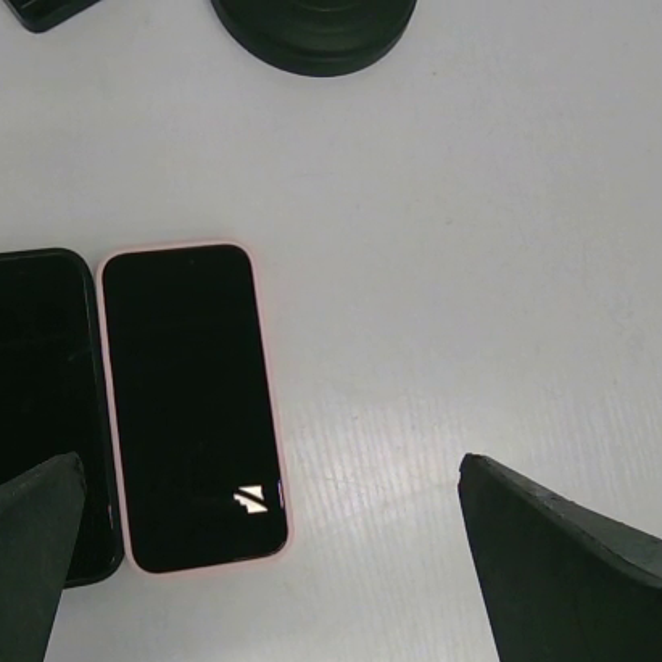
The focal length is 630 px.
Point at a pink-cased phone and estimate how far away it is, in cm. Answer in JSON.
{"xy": [221, 242], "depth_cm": 30.4}
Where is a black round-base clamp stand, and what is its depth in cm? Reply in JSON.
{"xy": [322, 39], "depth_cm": 31.6}
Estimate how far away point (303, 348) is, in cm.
30.7
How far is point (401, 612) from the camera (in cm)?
29.7
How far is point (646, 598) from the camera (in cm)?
7.4
